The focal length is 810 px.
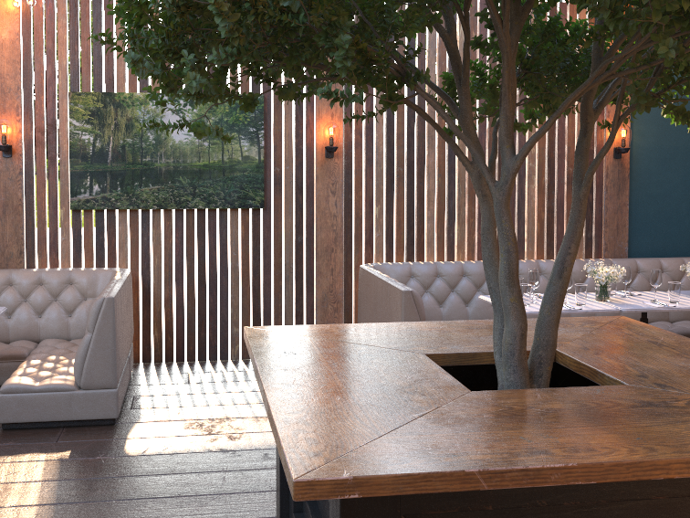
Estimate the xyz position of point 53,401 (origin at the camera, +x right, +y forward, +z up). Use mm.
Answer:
(-1891, 5234, -922)

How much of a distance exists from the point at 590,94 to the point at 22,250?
211 inches

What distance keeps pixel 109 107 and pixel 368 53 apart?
15.3ft

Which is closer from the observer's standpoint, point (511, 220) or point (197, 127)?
point (511, 220)

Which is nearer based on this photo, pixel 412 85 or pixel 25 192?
pixel 412 85

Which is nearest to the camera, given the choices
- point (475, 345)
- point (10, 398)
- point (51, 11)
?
point (475, 345)

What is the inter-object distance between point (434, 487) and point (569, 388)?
87 centimetres

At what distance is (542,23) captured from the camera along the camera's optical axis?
3646 millimetres

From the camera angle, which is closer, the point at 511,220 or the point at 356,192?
the point at 511,220

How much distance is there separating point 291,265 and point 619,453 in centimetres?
535

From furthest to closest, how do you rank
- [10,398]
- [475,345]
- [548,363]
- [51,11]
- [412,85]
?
[51,11] → [10,398] → [475,345] → [548,363] → [412,85]

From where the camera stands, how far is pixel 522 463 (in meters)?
1.92

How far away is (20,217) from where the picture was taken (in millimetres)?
6724

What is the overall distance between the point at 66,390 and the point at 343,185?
10.1 feet

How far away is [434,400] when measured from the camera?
2422 mm

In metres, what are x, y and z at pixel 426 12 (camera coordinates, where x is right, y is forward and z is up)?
(0.29, 2.81, 0.87)

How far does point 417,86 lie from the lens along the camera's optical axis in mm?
2586

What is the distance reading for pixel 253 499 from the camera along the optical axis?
4195mm

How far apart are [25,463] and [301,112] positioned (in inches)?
148

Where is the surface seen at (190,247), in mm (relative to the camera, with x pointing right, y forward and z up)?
(-1352, 7018, 104)

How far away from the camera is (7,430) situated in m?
5.22

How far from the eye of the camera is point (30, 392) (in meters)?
5.21

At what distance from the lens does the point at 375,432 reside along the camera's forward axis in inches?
83.6
